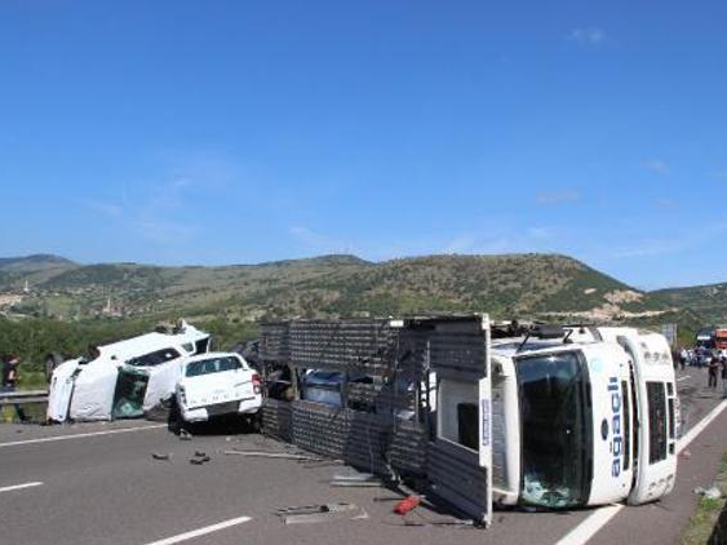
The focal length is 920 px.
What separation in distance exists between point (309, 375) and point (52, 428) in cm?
642

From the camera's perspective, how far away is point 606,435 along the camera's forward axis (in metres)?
9.52

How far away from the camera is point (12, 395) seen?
2105cm

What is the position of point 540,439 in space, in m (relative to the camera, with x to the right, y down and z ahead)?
(1.83, 1.73, 9.50)

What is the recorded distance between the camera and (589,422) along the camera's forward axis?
371 inches

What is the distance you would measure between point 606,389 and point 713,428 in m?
11.6

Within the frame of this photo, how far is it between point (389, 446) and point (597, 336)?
333cm

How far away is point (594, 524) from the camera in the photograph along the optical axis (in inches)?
359

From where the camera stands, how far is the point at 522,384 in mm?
9605

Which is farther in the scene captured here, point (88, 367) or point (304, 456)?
point (88, 367)

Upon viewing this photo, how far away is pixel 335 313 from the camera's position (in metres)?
79.0

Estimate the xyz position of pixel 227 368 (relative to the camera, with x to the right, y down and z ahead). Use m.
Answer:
(-2.66, 1.89, 18.25)

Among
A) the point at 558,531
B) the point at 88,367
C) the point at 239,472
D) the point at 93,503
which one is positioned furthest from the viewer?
the point at 88,367

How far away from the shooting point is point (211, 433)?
18.3 metres

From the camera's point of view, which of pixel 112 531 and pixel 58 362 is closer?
pixel 112 531

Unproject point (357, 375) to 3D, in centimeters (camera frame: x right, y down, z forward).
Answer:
(-9, 153, 1376)

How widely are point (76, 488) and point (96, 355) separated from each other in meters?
10.3

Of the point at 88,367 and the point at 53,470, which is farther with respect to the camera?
the point at 88,367

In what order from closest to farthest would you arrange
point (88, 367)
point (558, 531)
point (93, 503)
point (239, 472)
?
point (558, 531), point (93, 503), point (239, 472), point (88, 367)

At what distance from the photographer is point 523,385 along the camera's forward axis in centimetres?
960

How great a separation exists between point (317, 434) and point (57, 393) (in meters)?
7.73

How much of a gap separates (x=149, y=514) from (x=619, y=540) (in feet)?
15.6

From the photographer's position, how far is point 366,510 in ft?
32.9
